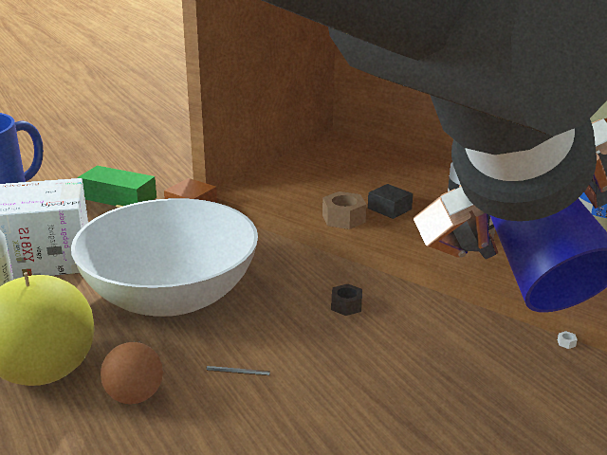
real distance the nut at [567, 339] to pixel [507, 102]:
356 mm
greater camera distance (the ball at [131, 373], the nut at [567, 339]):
the nut
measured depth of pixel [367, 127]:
941 mm
